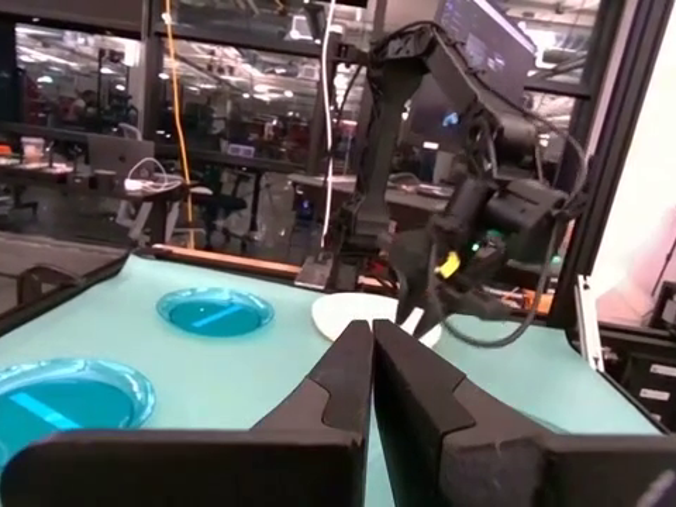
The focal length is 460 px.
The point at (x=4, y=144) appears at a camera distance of 238 cm.
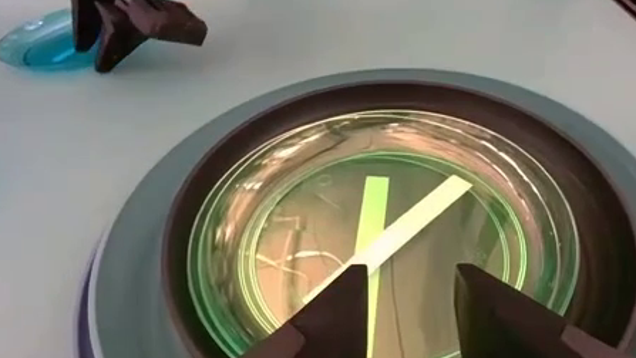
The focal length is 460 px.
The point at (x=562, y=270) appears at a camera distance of 17 cm.
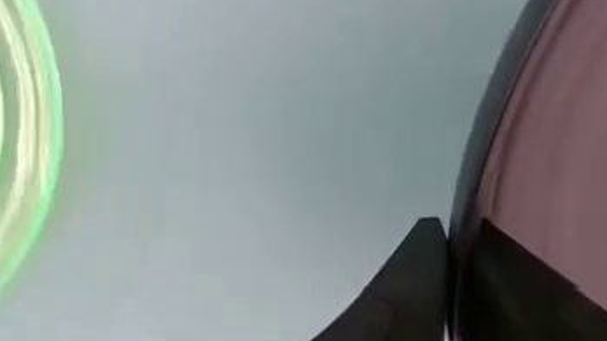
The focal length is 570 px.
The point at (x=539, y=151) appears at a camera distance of 10 cm.
